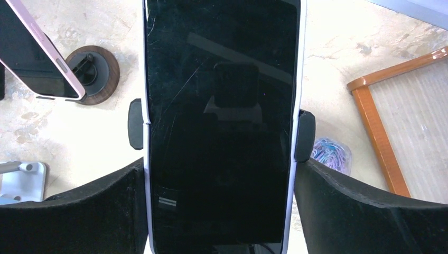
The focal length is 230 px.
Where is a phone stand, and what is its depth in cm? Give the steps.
Position in the image: (92, 63)
Endpoints: (87, 46), (102, 101)
Apparent size = √((102 - 87)² + (101 - 46)²) = 57 px
Physical size ≈ 9.0 cm
Depth = focal length × physical size / apparent size = 230 × 9.0 / 57 = 36.3 cm
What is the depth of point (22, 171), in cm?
32.9
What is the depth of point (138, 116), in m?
0.110
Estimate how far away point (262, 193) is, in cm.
11.5
